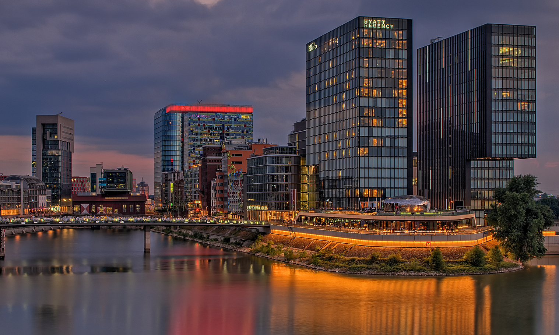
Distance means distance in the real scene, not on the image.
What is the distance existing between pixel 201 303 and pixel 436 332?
1132 inches

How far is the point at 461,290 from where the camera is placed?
77.7 meters

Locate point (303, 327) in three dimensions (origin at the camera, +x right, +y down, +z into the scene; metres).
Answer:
(2.49, 16.23, 59.77)

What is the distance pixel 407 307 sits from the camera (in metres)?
67.8

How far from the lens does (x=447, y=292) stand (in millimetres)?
76073

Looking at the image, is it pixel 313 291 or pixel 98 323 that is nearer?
pixel 98 323

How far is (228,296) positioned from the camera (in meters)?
76.6

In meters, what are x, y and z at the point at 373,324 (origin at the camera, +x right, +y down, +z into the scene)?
(9.63, 16.19, 60.33)

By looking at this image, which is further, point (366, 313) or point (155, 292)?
point (155, 292)

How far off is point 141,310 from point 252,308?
12.7 m

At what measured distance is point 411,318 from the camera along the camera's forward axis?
62.7 meters

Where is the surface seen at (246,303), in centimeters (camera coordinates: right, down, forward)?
(-404, 1657, 7174)

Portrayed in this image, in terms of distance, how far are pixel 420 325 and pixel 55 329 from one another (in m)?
37.2

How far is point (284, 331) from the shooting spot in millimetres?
58590

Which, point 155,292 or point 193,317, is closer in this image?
point 193,317

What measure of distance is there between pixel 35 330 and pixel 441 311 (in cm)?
4312

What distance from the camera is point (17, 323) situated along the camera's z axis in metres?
62.5

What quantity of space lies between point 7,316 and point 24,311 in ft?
8.59

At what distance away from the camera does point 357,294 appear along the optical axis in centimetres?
7548

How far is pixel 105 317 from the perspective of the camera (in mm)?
65079

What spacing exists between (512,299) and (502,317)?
985 centimetres
